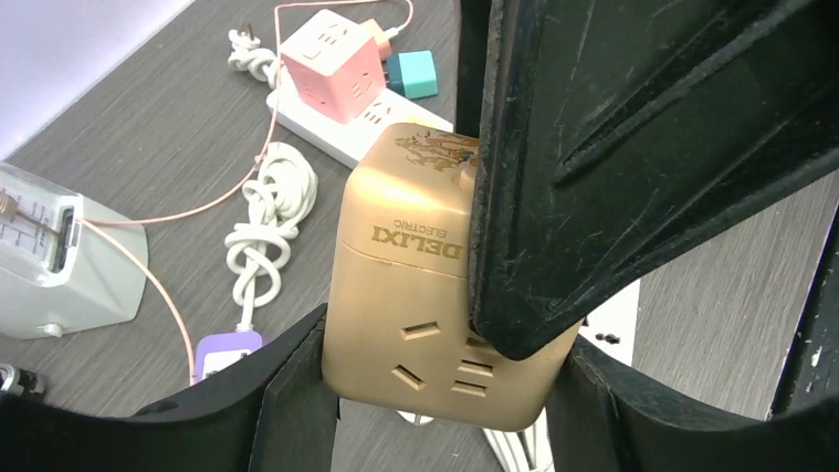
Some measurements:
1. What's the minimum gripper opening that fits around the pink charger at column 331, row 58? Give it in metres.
0.084
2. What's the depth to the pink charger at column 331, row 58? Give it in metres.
0.380
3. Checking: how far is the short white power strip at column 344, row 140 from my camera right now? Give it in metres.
0.419
